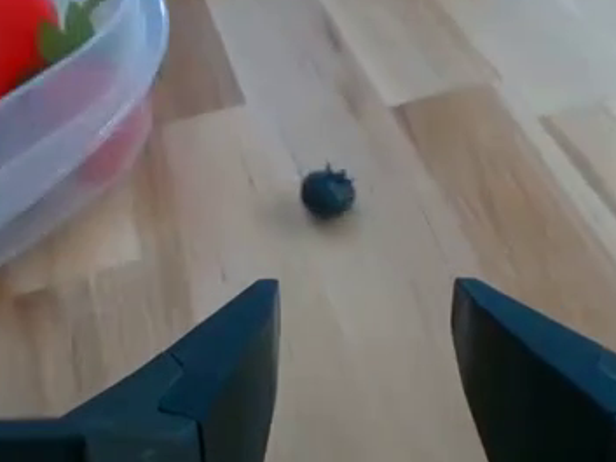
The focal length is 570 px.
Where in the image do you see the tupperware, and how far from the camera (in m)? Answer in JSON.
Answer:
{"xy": [82, 82], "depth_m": 0.133}

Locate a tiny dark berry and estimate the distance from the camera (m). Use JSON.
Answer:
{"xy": [330, 194], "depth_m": 0.159}

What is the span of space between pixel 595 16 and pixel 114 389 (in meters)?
0.222

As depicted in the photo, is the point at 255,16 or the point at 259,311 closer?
the point at 259,311

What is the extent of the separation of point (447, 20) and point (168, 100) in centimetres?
10.9

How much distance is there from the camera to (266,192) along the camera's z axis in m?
0.168

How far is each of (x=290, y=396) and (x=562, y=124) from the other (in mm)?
122

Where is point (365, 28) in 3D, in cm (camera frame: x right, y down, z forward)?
(2.2, -7.6, 20.9)

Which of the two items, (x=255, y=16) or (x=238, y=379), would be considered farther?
(x=255, y=16)

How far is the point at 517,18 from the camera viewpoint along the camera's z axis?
212mm

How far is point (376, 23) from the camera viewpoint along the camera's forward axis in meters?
0.211

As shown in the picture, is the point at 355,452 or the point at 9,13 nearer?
the point at 355,452

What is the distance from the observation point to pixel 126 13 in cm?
14.3

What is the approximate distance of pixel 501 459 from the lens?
0.085 meters

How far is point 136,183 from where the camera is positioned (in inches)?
6.76

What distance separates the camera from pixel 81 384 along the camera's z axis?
13.7 centimetres

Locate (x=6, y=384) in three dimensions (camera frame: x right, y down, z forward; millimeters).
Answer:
(-72, 37, 138)

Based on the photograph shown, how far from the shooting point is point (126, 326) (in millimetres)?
145

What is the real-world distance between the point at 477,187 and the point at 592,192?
34mm
